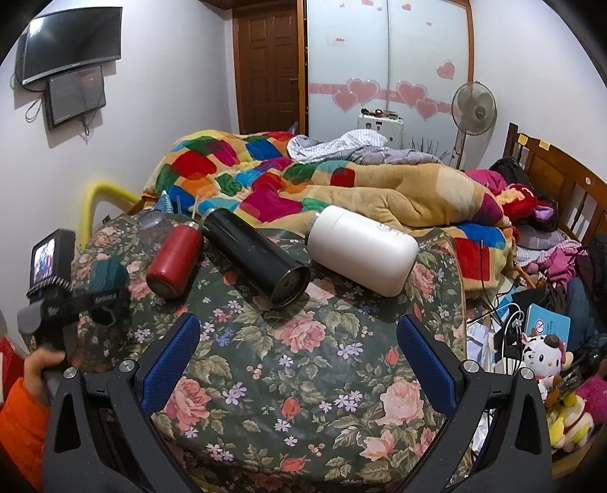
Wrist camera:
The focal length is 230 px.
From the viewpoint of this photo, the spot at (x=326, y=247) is 29.2 cm away.
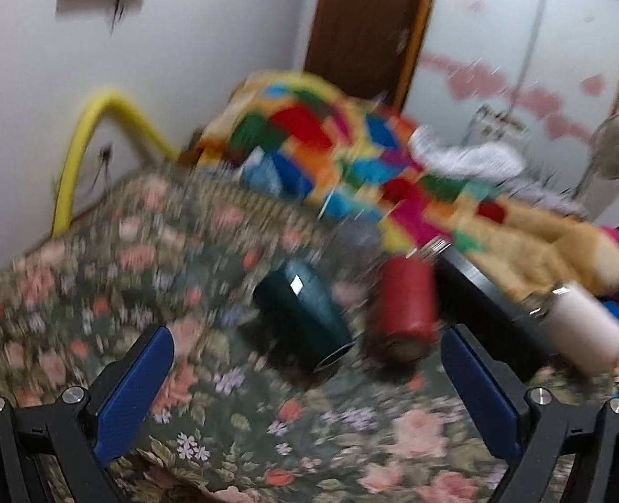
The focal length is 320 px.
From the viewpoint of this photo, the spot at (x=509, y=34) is 140.2 cm away.
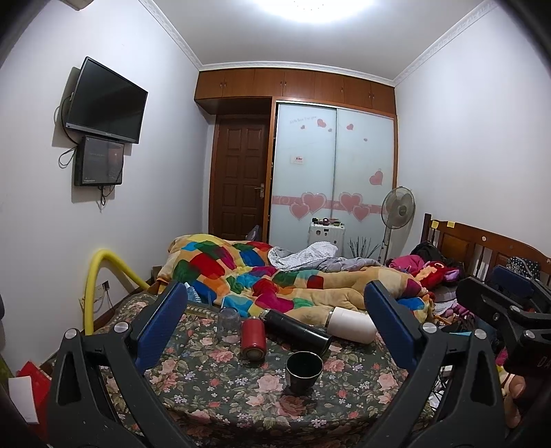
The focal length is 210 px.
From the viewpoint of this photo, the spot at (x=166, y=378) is 33.0 cm away.
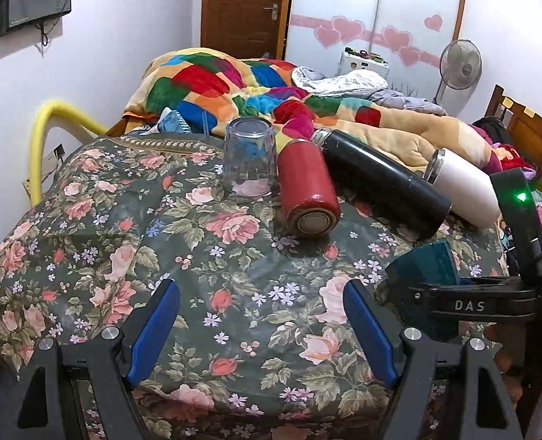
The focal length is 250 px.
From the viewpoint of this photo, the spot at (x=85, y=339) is 20.4 cm away.
